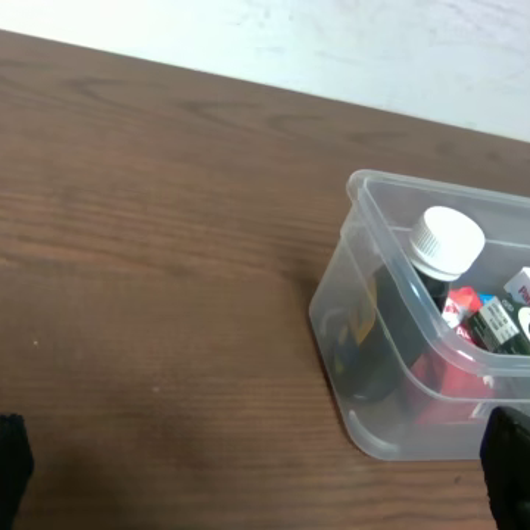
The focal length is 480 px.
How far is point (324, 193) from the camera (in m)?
0.436
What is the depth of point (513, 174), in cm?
61.3
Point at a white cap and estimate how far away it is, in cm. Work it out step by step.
Location: (445, 230)
Edge pixels: (415, 225), (472, 263)
Size in the image = sqrt((472 - 415)^2 + (263 - 225)^2) = 69 px
Actual size ≈ 3.0 cm
Distance = focal length * actual size / size in the image = 480 * 3.0 / 69 = 20.9 cm
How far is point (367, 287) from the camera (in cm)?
23.8
